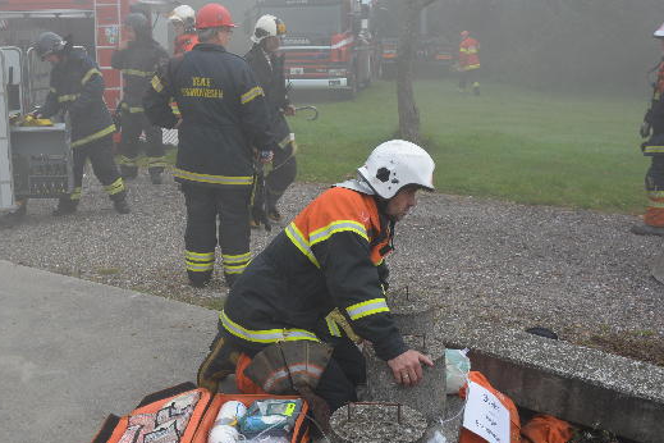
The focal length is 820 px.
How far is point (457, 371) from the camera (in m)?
3.560
